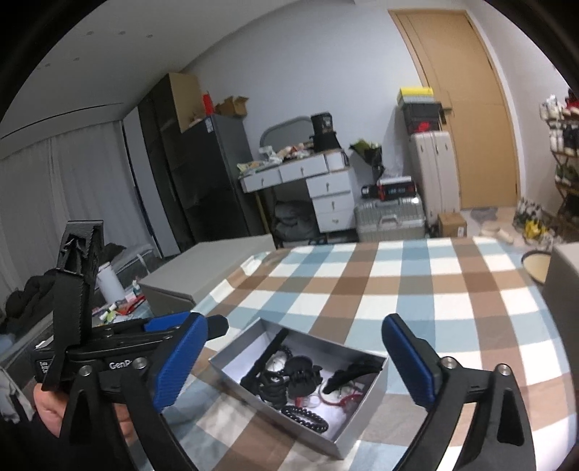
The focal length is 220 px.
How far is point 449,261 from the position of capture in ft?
1.253

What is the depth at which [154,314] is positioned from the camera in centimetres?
71.9

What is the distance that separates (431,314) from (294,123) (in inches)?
82.21

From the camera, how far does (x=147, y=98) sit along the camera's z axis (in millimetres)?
1886

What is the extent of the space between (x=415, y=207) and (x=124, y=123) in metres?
3.781

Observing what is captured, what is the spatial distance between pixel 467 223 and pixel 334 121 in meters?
1.481

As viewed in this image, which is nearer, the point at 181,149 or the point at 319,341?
the point at 319,341

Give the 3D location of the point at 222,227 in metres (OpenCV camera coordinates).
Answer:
(-0.760, -0.250, 2.226)

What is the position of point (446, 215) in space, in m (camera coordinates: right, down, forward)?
(1.028, -0.245, 1.259)

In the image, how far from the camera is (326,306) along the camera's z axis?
1.270 ft

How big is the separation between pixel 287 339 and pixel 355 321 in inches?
4.60

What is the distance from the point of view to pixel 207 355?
33.1 centimetres

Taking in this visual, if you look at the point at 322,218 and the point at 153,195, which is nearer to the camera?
the point at 322,218

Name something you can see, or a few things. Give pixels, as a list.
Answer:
- black bead bracelet [303, 414]

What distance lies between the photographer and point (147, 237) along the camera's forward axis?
289.1cm

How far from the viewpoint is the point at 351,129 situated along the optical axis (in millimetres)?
1782

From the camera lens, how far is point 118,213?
8.254 ft
